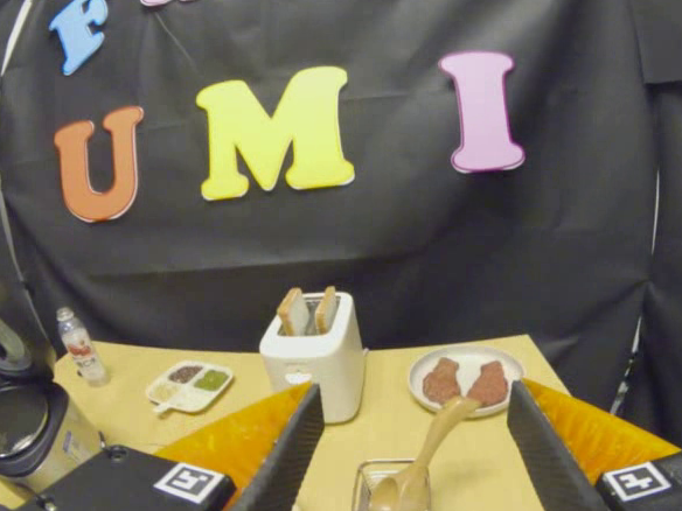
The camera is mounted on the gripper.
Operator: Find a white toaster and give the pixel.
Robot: x=312, y=354
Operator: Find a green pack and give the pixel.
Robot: no green pack in this image
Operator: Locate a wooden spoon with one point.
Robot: x=429, y=452
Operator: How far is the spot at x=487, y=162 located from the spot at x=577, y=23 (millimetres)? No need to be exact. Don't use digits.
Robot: five hundred twenty-two millimetres
